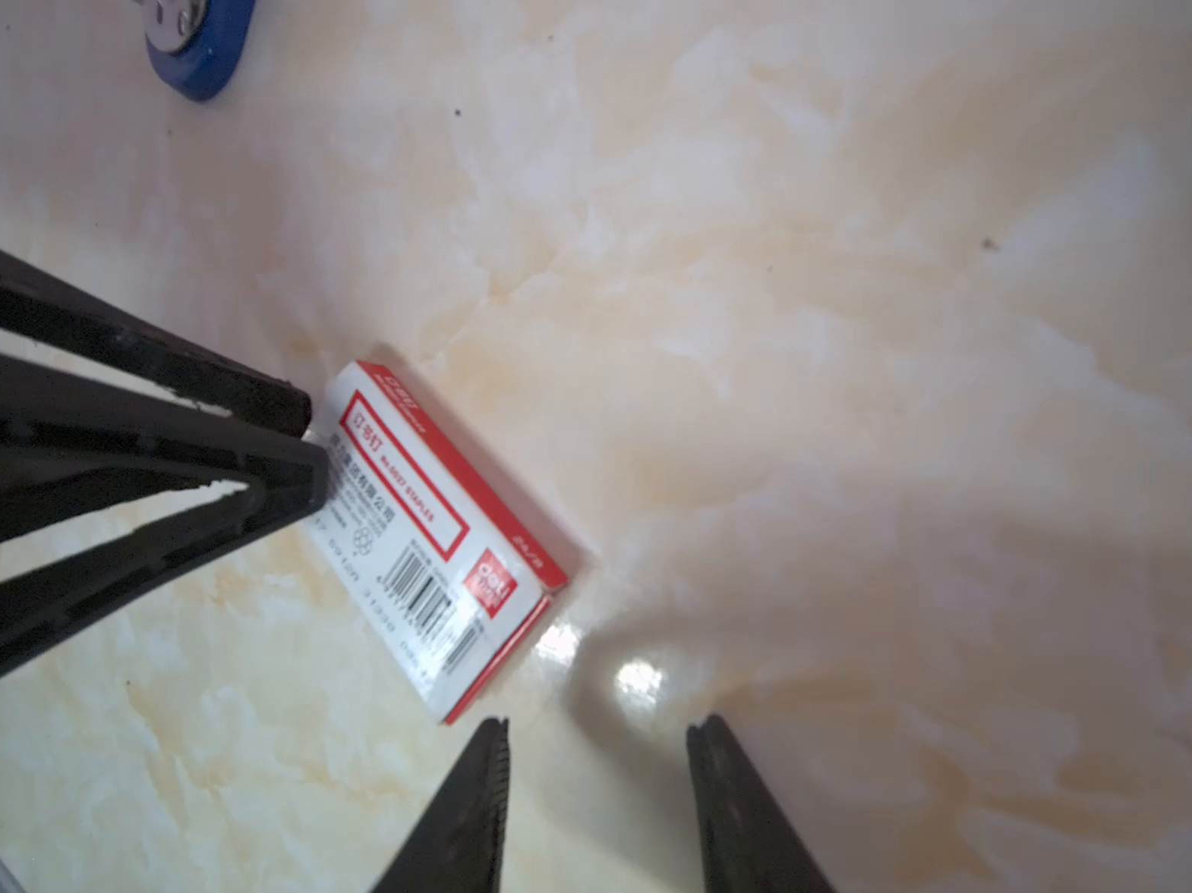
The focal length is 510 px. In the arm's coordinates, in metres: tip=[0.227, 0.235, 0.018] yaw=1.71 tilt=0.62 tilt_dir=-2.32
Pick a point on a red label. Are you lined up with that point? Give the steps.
Red label: at (489, 583)
Going straight down, the gripper lands at: (613, 722)
Offset right in the picture ~ -0.024 m
Offset up in the picture ~ 0.027 m
Picture right, in the arm's axes = (cos(yaw), sin(yaw)) = (cos(1.71), sin(1.71)) = (-0.139, 0.990)
Picture up, in the arm's axes = (-sin(yaw), cos(yaw)) = (-0.990, -0.139)
Move = offset right * picture right + offset up * picture up = -0.024 * (-0.139, 0.990) + 0.027 * (-0.990, -0.139) = (-0.023, -0.028) m
Goal = tip + move = (0.227, 0.235) + (-0.023, -0.028) = (0.204, 0.207) m
Length of the move = sqrt((-0.023)**2 + (-0.028)**2) = 0.036 m
Lined up (within 0.02 m)? 0.036 >= 0.02, so no
